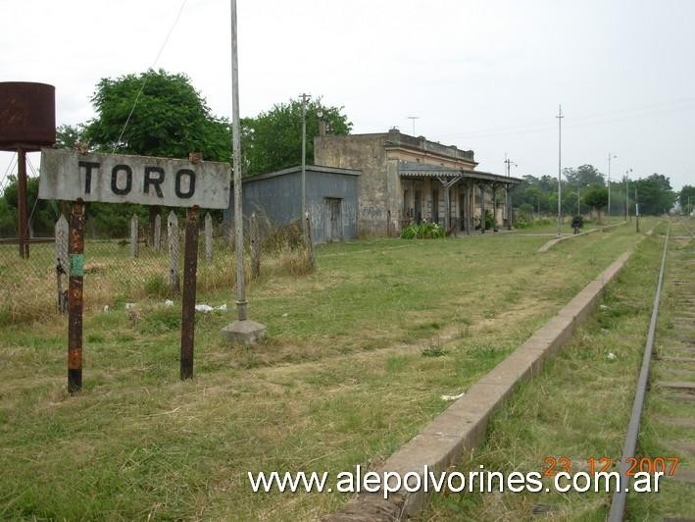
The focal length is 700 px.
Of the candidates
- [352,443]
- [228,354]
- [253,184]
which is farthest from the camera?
[253,184]

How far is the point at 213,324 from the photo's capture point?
8587 mm

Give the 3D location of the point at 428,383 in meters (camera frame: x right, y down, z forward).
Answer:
(0.67, 1.01, 5.80)

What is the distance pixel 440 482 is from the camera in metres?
3.53

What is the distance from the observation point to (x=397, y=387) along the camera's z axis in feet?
18.6

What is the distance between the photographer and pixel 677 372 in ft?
21.5

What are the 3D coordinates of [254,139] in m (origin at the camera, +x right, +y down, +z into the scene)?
(-8.35, -10.86, 63.04)

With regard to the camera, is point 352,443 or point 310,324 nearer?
point 352,443

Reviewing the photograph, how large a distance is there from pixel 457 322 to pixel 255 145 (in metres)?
54.9

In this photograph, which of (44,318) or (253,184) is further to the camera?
(253,184)

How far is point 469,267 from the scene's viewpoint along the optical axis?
17.1 m

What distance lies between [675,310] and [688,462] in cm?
708

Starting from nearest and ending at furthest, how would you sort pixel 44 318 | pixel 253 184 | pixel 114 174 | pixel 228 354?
1. pixel 114 174
2. pixel 228 354
3. pixel 44 318
4. pixel 253 184

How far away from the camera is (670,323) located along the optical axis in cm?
931

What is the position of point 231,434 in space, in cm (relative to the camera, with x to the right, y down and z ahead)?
(-72, 108, 440)

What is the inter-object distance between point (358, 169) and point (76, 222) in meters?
31.0

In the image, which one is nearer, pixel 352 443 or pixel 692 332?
pixel 352 443

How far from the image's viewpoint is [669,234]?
39.5 metres

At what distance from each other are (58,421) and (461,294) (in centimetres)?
808

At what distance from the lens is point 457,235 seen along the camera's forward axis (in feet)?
115

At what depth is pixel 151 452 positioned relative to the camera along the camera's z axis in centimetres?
400

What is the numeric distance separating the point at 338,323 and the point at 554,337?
277 cm

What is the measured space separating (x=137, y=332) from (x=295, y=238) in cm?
867
